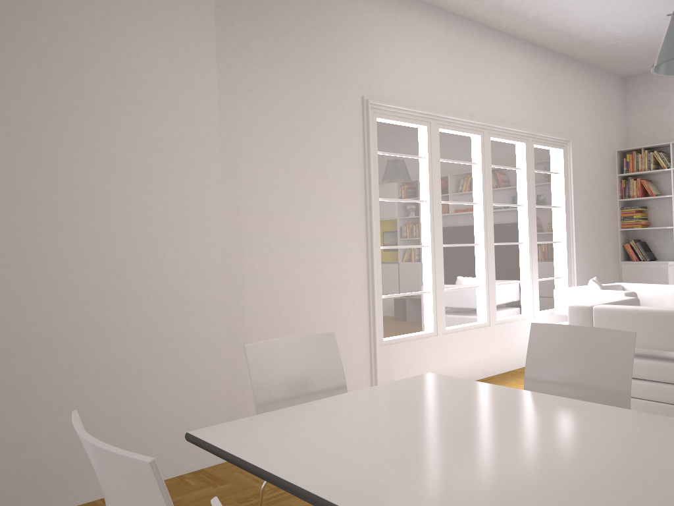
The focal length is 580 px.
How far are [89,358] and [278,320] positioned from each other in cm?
136

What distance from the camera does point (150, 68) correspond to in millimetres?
3383

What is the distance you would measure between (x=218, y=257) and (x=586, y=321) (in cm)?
256

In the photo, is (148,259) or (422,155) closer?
(148,259)

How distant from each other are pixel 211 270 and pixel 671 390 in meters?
2.98

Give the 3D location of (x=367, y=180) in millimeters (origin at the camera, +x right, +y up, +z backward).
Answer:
(247, 488, -4710)

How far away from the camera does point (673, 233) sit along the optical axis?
7160 millimetres

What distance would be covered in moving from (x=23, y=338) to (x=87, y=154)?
1.00 meters

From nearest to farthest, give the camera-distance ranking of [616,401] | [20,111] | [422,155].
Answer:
1. [616,401]
2. [20,111]
3. [422,155]

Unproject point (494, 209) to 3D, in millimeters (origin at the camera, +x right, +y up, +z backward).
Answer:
(1607, 322, -5950)

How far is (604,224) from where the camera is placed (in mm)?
7404

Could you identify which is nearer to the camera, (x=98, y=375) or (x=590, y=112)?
(x=98, y=375)

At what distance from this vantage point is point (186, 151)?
3.52m

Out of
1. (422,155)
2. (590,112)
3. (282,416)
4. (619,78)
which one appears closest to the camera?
(282,416)

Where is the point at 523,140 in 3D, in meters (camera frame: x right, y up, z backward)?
(2.00, 1.07, -6.26)

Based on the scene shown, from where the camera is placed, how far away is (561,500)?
4.30 ft

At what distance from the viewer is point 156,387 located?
3.35 meters

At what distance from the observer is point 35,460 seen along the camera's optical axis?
115 inches

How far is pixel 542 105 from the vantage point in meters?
6.52

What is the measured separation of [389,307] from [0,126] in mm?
3142

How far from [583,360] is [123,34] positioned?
2.92 m

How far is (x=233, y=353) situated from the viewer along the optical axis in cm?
389

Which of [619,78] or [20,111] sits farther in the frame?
[619,78]
